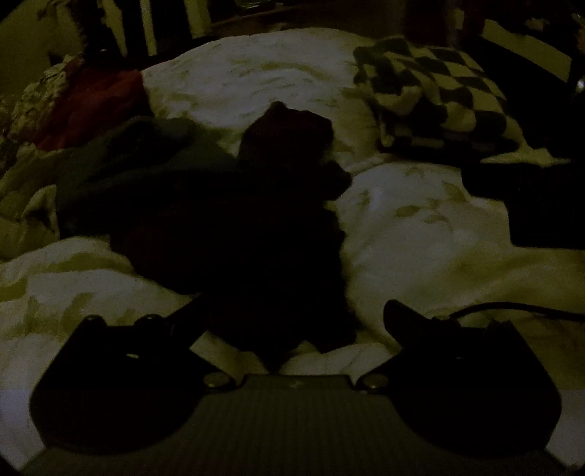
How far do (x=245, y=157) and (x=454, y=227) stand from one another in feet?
0.89

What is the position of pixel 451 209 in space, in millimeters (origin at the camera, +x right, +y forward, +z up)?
(148, 224, 30)

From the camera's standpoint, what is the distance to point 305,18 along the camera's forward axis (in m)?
1.39

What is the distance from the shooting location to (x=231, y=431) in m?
0.05

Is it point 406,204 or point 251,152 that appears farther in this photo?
point 251,152

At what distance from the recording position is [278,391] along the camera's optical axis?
0.206 ft

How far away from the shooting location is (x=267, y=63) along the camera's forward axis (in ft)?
2.04

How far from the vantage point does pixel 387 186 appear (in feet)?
0.88

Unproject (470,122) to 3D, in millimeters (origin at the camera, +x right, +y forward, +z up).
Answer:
(224, 268, 151)

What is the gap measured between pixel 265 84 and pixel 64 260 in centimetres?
50.5

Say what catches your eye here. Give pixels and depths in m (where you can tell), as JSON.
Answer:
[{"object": "white bedcover", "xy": [421, 234], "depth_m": 0.221}, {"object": "cable", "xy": [512, 308]}]

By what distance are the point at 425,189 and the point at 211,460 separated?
0.28m

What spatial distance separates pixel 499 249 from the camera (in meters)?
0.18

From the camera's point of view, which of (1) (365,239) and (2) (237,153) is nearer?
(1) (365,239)

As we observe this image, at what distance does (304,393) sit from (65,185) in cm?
35.9

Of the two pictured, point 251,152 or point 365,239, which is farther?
point 251,152

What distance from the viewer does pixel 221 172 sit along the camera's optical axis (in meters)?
0.32

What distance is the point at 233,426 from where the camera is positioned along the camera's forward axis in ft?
0.16
